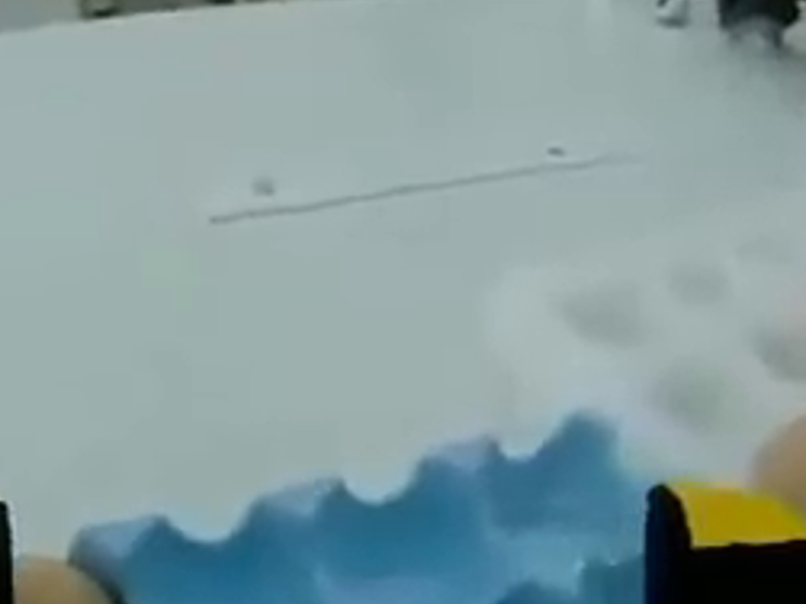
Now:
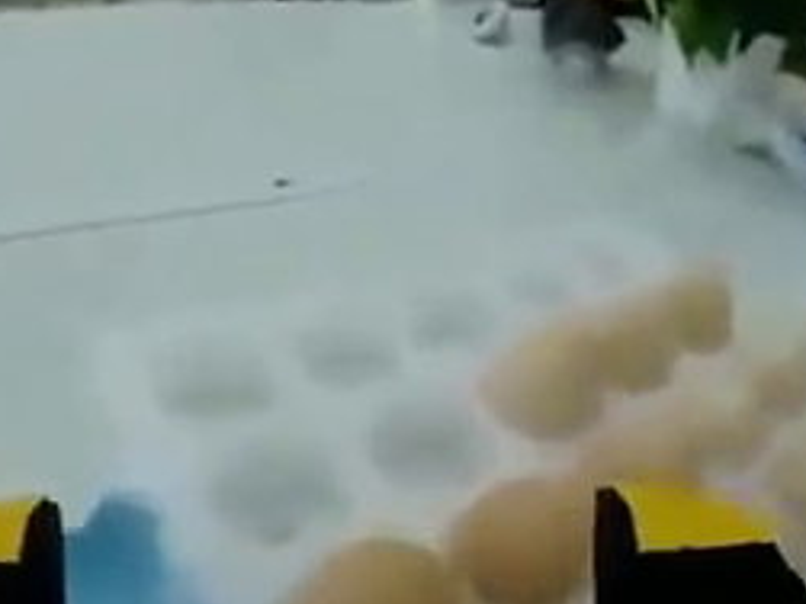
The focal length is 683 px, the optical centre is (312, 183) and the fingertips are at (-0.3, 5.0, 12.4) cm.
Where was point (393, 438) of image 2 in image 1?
[766, 347]
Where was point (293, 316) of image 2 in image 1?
[644, 255]
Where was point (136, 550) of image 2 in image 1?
[607, 458]
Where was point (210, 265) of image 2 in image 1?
[519, 224]
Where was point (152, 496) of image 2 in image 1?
[604, 410]
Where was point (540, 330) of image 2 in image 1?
out of view
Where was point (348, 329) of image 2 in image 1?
[694, 265]
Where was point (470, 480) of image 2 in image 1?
out of view
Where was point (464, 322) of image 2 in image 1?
[780, 255]
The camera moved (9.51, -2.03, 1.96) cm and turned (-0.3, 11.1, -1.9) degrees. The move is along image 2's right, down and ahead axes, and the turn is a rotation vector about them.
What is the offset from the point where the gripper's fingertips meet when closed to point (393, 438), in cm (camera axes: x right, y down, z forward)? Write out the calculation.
Same point in image 1: (766, 347)
Lens distortion: too large to triangulate
Depth ≈ 21.3 cm
Right of the camera ≈ 2.7 cm
Down from the camera ≈ 8.4 cm
Offset = (right, down, depth) − fingertips = (2.7, 8.4, 21.3) − (-0.3, 5.0, 12.4) = (3.0, 3.4, 8.9) cm
Would closing now pinch that exact spot? no
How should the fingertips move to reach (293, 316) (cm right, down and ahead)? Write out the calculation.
Same point in image 1: (644, 255)
Lens distortion: too large to triangulate
Depth ≈ 26.9 cm
Right of the camera = (x − centre x) × depth / focal length = (293 − 312) × 26.9 / 683 = -0.7 cm
Down from the camera = (y − centre y) × depth / focal length = (316 − 183) × 26.9 / 683 = 5.2 cm
Offset = (right, down, depth) − fingertips = (-0.7, 5.2, 26.9) − (-0.3, 5.0, 12.4) = (-0.4, 0.2, 14.5) cm
Would closing now pinch that exact spot? no
